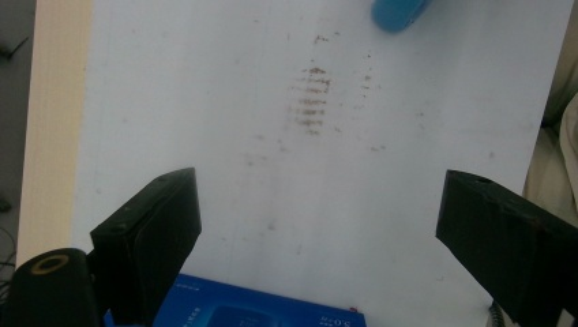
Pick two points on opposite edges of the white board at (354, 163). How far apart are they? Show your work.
Real size ≈ 50.3 cm
Edge pixels: (78, 163), (526, 163)
Size in pixels = 526 − 78 = 448 px
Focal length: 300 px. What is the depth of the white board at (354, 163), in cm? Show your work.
Distance from the camera = focal length × real size / size in pixels = 300 × 50.3 / 448 = 33.7 cm
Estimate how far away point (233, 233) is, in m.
0.34
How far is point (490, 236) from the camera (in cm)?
7.2
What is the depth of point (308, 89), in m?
0.32
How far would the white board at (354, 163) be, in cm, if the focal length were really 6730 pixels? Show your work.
Distance from the camera = focal length × real size / size in pixels = 6730 × 50.3 / 448 = 755.6 cm
